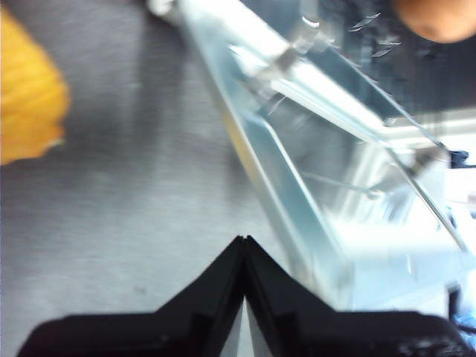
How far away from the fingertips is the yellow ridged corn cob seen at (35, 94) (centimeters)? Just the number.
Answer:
10.1
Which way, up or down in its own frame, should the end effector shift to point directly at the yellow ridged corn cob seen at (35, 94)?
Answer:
up
